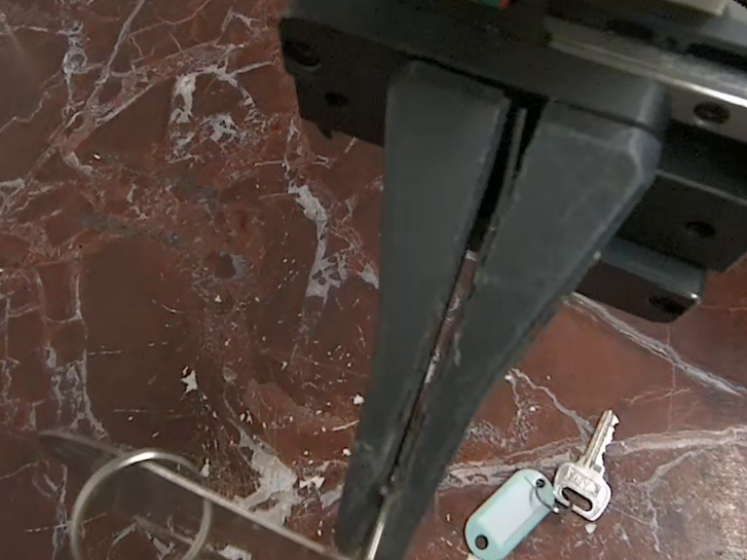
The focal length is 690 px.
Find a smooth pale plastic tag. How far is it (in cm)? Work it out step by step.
Position in the image: (517, 506)
Edges: (471, 553), (547, 478)
Apparent size = √((547 − 471)² + (553 − 478)²) = 107 px
Real size ≈ 5.0 cm
Depth = focal length × real size ÷ apparent size = 690 × 5.0 ÷ 107 = 32.2 cm
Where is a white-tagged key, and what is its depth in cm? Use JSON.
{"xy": [579, 480], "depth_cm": 33.6}
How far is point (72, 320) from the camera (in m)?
0.43
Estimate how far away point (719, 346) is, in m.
0.36
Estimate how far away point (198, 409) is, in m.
0.39
